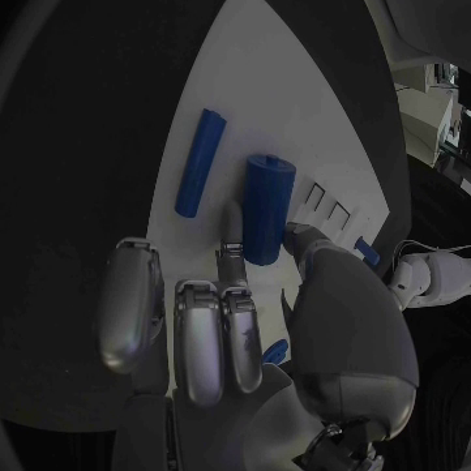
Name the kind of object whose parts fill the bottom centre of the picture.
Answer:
A robotic hand
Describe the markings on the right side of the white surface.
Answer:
There are dark, angular line markings that look like partial rectangles.
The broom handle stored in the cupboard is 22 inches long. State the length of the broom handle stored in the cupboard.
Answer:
The broom handle is 22 inches long.
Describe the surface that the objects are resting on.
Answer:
The objects are on a white surface with curved edges, surrounded by black.
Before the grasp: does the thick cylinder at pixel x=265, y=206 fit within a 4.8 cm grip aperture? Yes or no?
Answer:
Yes
